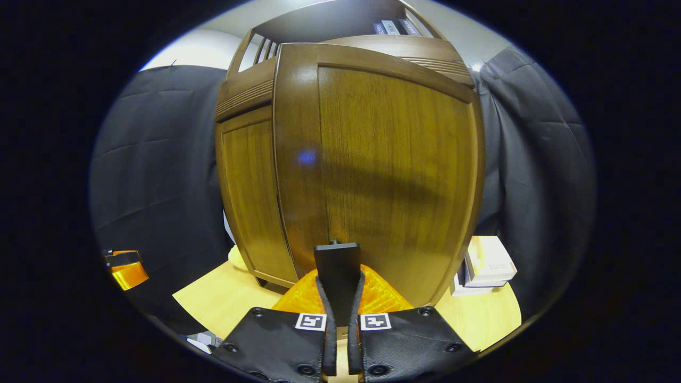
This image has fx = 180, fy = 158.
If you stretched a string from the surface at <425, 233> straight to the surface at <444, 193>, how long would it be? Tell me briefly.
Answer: About 4.1 centimetres apart.
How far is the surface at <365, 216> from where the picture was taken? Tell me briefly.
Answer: 13.0 centimetres.
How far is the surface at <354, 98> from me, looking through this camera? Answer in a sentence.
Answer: I'd estimate 10.3 centimetres.
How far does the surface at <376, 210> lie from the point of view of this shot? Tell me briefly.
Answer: 12.7 centimetres or so.
